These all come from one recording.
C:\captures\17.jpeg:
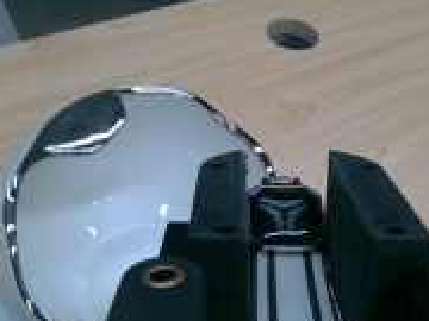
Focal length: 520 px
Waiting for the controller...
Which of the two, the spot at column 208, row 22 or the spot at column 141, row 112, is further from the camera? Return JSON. {"value": "spot at column 208, row 22"}
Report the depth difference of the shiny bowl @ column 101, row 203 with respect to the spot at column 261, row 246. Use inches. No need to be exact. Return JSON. {"value_in": 6}
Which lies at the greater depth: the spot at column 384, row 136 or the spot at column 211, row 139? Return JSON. {"value": "spot at column 384, row 136"}
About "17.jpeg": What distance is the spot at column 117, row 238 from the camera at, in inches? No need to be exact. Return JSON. {"value_in": 11}
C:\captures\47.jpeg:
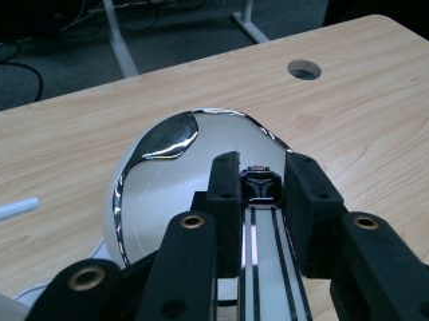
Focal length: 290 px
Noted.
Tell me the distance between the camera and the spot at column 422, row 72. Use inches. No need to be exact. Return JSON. {"value_in": 16}
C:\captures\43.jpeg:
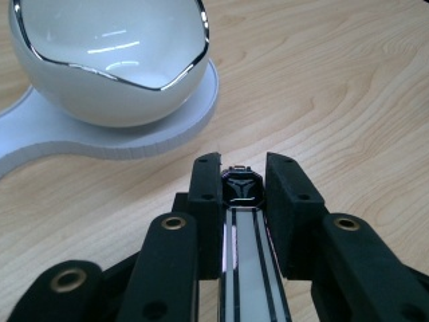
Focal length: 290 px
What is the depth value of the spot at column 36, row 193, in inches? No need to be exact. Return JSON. {"value_in": 8}
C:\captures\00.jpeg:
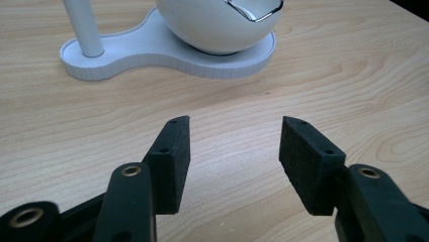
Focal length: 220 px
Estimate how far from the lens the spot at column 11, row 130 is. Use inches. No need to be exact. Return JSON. {"value_in": 7}
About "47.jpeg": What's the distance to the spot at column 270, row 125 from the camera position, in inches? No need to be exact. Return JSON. {"value_in": 14}
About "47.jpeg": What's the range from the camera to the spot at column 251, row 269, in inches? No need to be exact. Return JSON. {"value_in": 3}
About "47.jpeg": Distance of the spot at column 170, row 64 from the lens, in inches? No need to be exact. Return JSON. {"value_in": 59}
